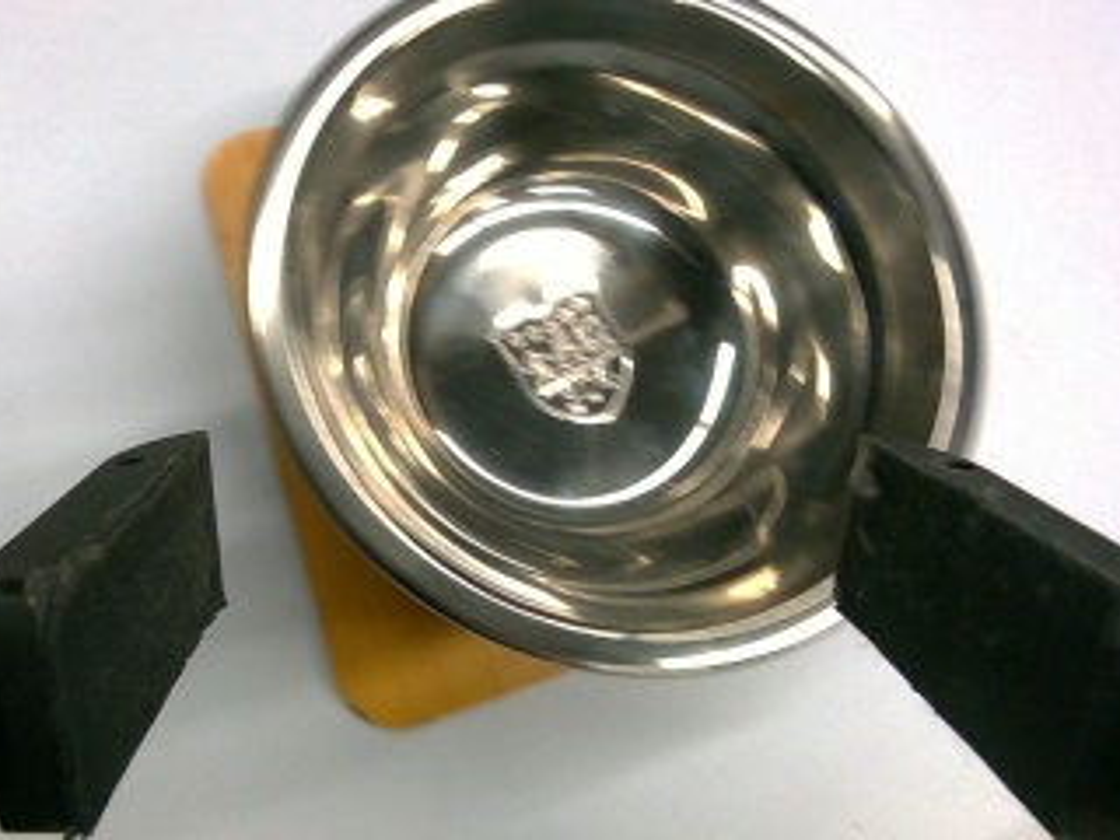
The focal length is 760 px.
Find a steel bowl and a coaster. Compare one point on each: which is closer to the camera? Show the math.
Steel bowl: at (614, 274), depth ~ 18.7 cm
Coaster: at (418, 670), depth ~ 16.1 cm
Depths: 16.1 < 18.7
Closer to the camera: coaster
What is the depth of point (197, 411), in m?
0.170
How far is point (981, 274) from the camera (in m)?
0.207
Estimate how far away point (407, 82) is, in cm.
14.9
